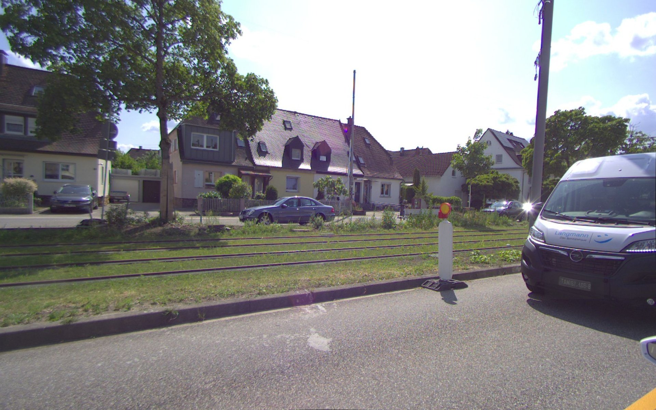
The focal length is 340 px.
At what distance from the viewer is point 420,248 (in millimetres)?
10656

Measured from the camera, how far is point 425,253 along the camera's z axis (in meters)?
9.66

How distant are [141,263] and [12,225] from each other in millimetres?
8222

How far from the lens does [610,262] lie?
4965mm

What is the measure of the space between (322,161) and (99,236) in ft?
79.3

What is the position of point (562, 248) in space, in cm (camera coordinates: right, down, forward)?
(376, 65, 545)

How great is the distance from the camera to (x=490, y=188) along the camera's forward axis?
40.0 m

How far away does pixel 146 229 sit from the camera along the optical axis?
38.3 feet

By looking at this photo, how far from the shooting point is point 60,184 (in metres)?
22.1

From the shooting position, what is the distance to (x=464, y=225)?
2015 centimetres

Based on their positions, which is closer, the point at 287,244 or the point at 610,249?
the point at 610,249

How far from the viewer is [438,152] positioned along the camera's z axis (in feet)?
149

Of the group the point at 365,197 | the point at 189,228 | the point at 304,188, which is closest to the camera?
the point at 189,228

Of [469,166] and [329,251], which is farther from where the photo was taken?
[469,166]

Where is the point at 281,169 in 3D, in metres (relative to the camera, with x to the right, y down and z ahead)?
(-4.41, -3.24, 30.25)

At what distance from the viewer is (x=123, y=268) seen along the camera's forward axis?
6.63 m

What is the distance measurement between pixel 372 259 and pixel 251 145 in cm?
2381

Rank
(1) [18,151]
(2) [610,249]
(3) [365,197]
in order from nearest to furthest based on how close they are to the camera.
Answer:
(2) [610,249], (1) [18,151], (3) [365,197]

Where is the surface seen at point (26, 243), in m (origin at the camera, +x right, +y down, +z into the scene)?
(-8.04, 0.91, 8.89)

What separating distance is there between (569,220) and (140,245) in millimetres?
9694

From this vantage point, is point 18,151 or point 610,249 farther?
point 18,151

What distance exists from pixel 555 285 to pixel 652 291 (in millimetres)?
1426

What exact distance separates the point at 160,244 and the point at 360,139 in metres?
31.6
